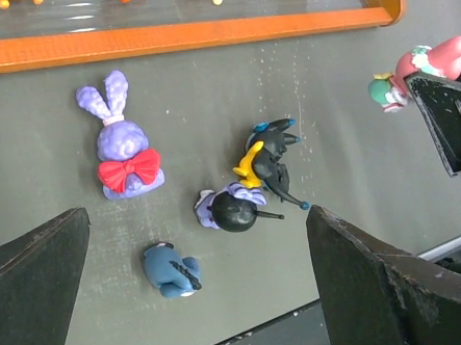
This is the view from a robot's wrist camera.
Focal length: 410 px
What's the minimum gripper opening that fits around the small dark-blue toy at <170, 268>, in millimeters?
41 mm or so.
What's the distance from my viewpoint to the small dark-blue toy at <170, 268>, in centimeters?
27.9 cm from the camera.
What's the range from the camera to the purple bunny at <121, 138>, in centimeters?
28.0 cm, roughly.
